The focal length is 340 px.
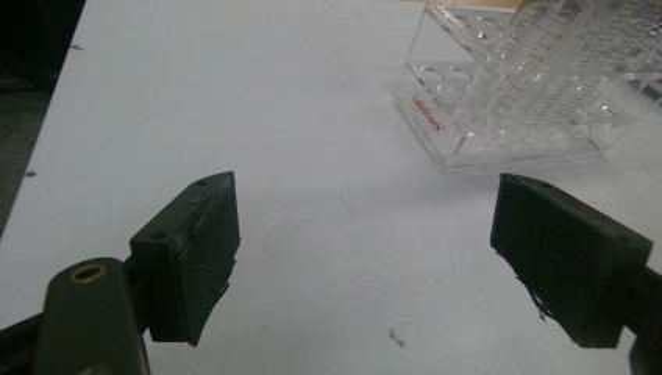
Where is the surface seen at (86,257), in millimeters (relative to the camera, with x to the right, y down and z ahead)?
(-103, 29, 142)

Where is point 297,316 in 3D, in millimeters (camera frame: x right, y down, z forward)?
(-14, 54, 141)

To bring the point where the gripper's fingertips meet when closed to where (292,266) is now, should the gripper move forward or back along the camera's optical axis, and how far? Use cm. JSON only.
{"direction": "forward", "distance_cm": 4.2}

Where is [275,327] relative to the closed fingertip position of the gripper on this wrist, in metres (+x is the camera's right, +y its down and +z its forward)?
(-0.032, 0.049, 0.023)

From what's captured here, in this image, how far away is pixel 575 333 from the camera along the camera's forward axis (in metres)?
0.07

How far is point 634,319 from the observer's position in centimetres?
6.4

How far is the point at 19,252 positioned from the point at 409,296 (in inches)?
6.60

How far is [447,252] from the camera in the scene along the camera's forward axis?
0.18 meters

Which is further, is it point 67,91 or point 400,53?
point 400,53

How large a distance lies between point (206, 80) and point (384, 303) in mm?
192

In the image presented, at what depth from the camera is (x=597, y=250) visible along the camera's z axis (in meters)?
0.07

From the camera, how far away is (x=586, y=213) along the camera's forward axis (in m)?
0.07

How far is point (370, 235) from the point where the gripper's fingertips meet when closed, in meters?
0.07

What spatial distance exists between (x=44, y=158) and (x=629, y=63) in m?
0.33

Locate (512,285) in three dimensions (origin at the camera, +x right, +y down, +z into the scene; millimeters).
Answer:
(92, 49, 170)

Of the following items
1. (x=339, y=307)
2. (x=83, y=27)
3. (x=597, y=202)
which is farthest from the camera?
(x=83, y=27)

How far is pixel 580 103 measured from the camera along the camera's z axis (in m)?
0.21

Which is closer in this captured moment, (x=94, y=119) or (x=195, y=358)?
(x=195, y=358)

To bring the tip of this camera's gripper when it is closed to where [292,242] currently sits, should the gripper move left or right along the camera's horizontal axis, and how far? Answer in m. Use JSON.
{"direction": "left", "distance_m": 0.028}

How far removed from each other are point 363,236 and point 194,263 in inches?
4.49

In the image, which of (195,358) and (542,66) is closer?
(195,358)

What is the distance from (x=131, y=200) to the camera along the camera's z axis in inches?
6.46

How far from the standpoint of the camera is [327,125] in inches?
9.02

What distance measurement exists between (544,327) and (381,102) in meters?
0.18

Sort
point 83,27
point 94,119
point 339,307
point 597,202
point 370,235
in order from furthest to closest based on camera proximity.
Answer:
point 83,27, point 597,202, point 94,119, point 370,235, point 339,307

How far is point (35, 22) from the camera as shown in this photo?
0.96 m
